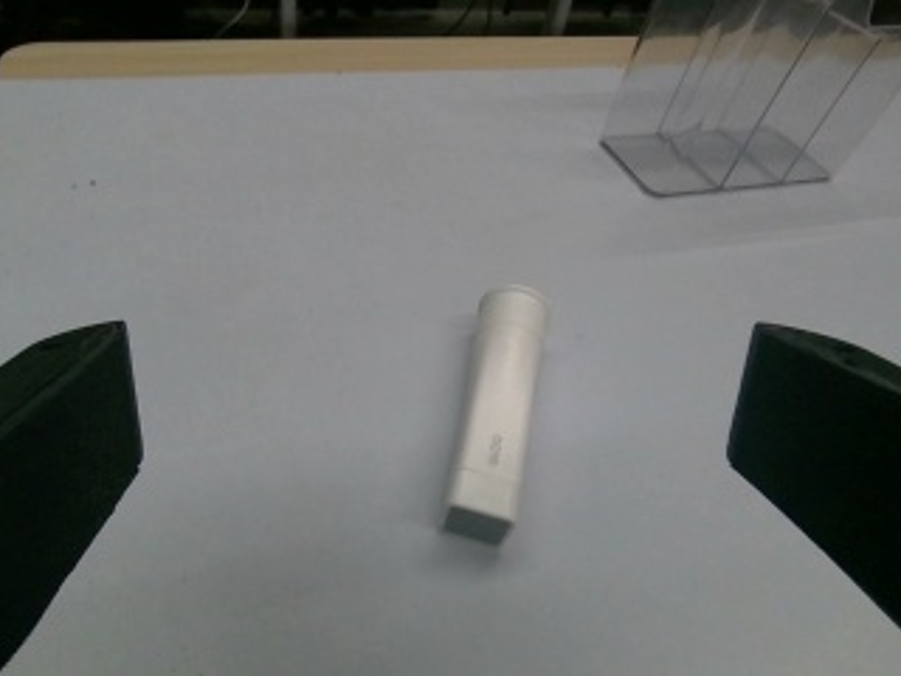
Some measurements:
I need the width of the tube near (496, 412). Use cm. roughly 2.0 cm
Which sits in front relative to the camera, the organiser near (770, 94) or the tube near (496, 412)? Going with the tube.
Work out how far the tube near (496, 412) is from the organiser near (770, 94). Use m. Around 0.225 m, point to point.
